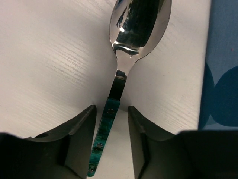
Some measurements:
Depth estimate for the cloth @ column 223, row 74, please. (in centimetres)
13.4 cm
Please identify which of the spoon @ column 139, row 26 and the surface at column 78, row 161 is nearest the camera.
the surface at column 78, row 161
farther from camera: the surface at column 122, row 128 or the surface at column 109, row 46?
the surface at column 122, row 128
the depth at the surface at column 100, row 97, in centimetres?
14.3 cm
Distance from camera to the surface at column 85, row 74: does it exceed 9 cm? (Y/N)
Y
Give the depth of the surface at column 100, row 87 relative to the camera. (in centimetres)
13.9 cm
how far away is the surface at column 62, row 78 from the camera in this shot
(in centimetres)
13.5 cm
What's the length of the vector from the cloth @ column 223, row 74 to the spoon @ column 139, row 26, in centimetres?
9.4 cm
